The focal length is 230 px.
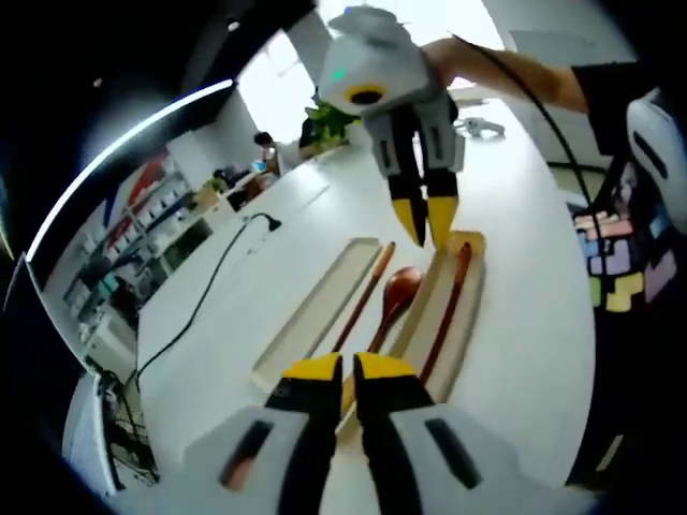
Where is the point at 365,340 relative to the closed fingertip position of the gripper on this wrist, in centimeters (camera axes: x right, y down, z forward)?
(1.6, 3.0, 7.4)

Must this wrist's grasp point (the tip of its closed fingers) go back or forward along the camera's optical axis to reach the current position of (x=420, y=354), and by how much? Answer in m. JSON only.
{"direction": "forward", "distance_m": 0.039}

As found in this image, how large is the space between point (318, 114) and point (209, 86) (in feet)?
10.064

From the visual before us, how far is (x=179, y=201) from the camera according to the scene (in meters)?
3.358

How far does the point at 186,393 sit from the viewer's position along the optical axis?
0.209 m

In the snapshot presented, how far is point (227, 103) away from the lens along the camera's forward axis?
3.118m

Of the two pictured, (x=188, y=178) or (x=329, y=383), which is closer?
(x=329, y=383)

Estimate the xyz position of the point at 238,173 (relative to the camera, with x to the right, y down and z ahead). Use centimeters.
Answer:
(-157.8, -113.8, 275.5)

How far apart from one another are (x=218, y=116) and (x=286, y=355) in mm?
5156

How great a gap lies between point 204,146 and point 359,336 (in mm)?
5091

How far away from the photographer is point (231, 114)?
10.756ft

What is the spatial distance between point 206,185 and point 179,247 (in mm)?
1308

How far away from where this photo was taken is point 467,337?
156mm

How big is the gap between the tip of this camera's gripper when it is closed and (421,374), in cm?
7.4

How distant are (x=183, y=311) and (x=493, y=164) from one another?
2.476 ft

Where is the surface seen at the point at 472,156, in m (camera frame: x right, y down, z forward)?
(0.284, -0.227, 0.430)

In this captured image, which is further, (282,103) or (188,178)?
(188,178)

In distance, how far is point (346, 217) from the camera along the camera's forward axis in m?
0.420

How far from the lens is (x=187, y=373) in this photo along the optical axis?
24.0 cm

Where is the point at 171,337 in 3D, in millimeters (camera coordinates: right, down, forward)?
(-384, 179, 342)

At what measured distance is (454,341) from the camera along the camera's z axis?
15.8 centimetres

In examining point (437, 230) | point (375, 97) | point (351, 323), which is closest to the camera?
point (375, 97)

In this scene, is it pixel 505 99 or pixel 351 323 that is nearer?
pixel 351 323

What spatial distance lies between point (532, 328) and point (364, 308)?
0.167 metres

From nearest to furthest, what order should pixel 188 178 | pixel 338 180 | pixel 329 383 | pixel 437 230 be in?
pixel 329 383
pixel 437 230
pixel 338 180
pixel 188 178

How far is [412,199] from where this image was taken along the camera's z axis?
0.182m

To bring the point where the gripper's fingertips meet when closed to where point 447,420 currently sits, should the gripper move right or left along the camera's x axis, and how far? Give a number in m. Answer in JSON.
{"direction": "right", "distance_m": 0.031}
